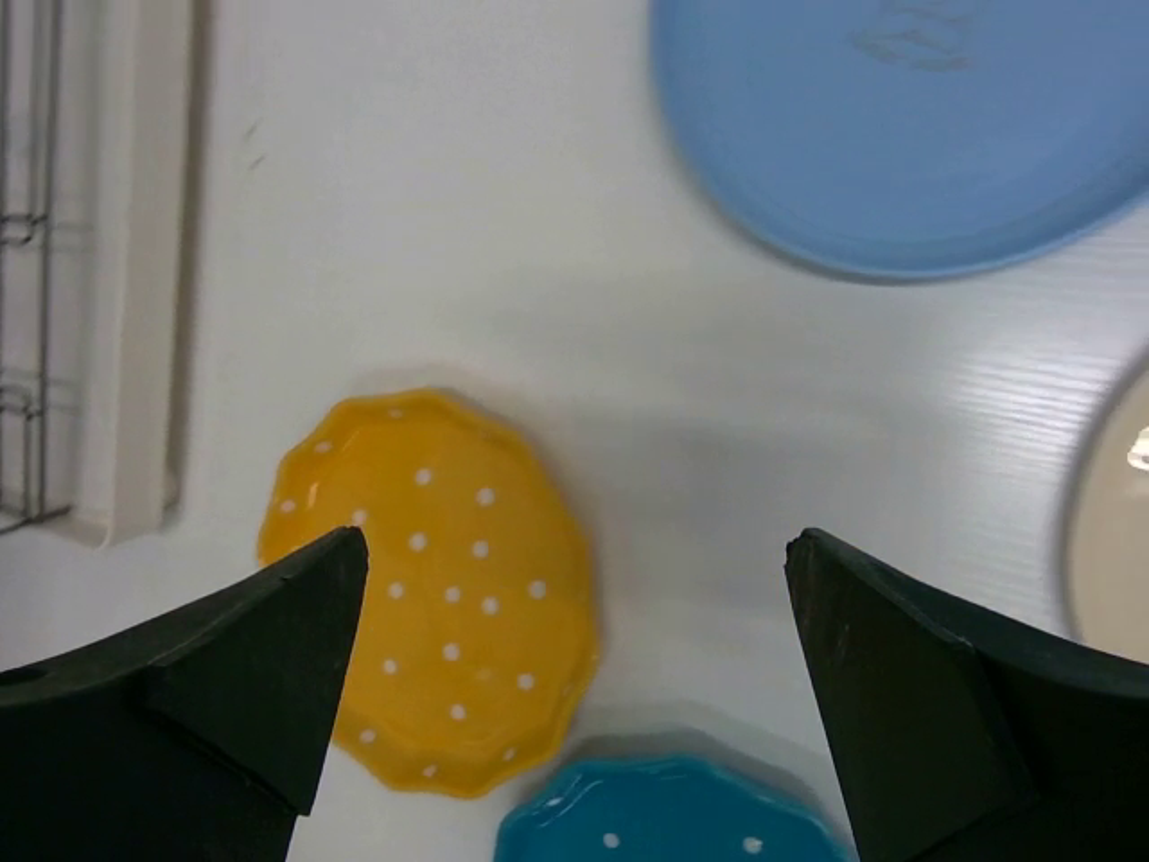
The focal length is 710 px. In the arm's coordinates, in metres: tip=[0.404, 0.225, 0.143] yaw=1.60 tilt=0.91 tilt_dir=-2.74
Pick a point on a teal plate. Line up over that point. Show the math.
Teal plate: at (672, 809)
Going straight down, the gripper lands at: (740, 482)
Gap right in the image ≈ -0.027 m
Gap up in the image ≈ -0.138 m
Image right, in the arm's axes = (cos(yaw), sin(yaw)) = (cos(1.60), sin(1.60)) = (-0.029, 1.000)
Image up, in the arm's axes = (-sin(yaw), cos(yaw)) = (-1.000, -0.029)
Move = gap right × image right + gap up × image up = -0.027 × (-0.029, 1.000) + (-0.138) × (-1.000, -0.029) = (0.139, -0.023) m
Target = tip + move = (0.404, 0.225) + (0.139, -0.023) = (0.543, 0.202) m
Distance to move = √(0.139² + (-0.023)²) = 0.141 m
Lined up before the move (within 0.02 m)? 0.141 ≥ 0.02, so no
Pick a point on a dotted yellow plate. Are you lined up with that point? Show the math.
Dotted yellow plate: at (476, 645)
Going straight down, the gripper lands at: (740, 482)
Gap right in the image ≈ -0.122 m
Gap up in the image ≈ -0.079 m
Image right, in the arm's axes = (cos(yaw), sin(yaw)) = (cos(1.60), sin(1.60)) = (-0.029, 1.000)
Image up, in the arm's axes = (-sin(yaw), cos(yaw)) = (-1.000, -0.029)
Move = gap right × image right + gap up × image up = -0.122 × (-0.029, 1.000) + (-0.079) × (-1.000, -0.029) = (0.083, -0.120) m
Target = tip + move = (0.404, 0.225) + (0.083, -0.120) = (0.487, 0.105) m
Distance to move = √(0.083² + (-0.120)²) = 0.146 m
Lined up (within 0.02 m)? 0.146 ≥ 0.02, so no
